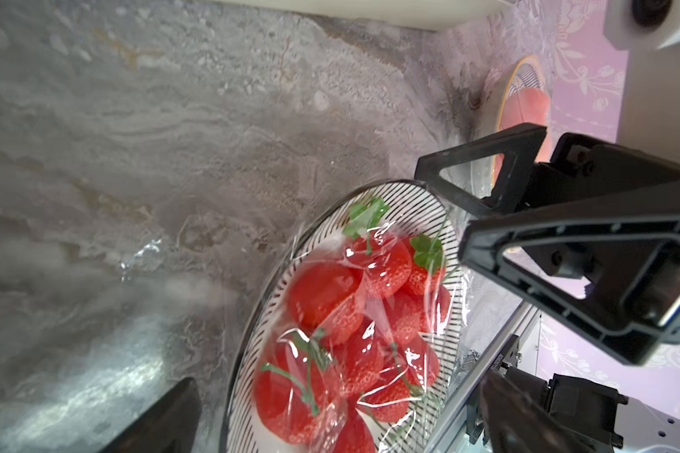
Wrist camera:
> The wrap at (372, 267) on the left side of the tool? (yes/no)
no
> What distance along the pointing axis separates the jaws from the wrap at (372, 267)? No need to be exact.
7 cm from the fingertips.
